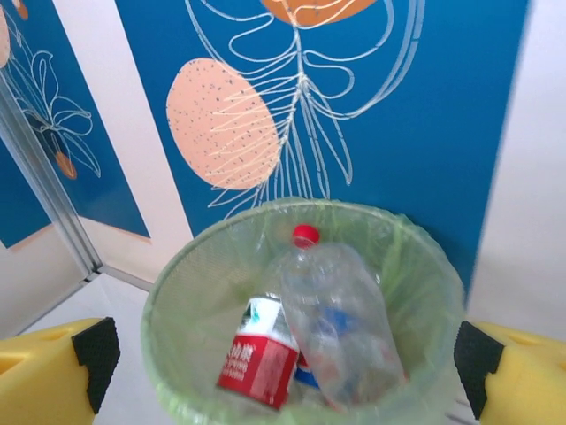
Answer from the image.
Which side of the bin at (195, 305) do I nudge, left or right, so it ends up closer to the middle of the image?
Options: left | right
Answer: left
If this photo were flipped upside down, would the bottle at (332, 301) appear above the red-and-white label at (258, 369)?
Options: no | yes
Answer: no
